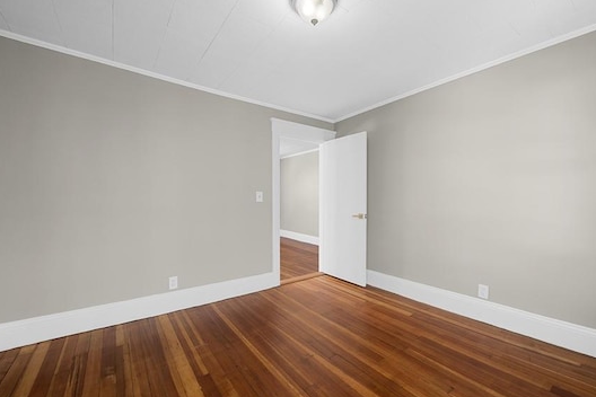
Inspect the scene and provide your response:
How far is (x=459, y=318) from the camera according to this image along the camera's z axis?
2445mm

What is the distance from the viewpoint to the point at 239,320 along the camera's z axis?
8.32 feet

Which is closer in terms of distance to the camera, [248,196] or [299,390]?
[299,390]

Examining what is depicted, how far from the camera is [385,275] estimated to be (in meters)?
3.28

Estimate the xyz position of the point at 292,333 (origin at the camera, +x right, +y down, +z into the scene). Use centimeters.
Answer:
(-3, 122, 228)

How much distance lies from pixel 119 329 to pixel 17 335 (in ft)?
2.16

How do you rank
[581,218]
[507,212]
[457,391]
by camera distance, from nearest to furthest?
[457,391], [581,218], [507,212]

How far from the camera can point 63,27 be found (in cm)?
205

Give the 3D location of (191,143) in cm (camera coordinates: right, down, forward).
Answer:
(-118, -62, 292)

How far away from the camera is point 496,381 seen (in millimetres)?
1582

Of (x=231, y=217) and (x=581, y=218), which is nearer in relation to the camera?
(x=581, y=218)

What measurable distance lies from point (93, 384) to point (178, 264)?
1211 millimetres

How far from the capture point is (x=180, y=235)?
285 cm

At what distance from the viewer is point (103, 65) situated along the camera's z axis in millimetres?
2495

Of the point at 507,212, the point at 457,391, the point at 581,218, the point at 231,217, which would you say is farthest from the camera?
the point at 231,217

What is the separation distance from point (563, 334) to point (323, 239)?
2.88 m

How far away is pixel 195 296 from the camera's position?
9.52 feet

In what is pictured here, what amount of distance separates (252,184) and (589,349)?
3498mm

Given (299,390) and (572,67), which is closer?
(299,390)

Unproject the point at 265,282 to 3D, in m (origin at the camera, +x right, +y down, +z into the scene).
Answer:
(-0.41, 1.13, 3.39)

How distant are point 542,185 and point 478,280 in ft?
3.45

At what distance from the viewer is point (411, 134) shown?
3029mm

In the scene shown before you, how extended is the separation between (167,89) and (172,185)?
1.03m
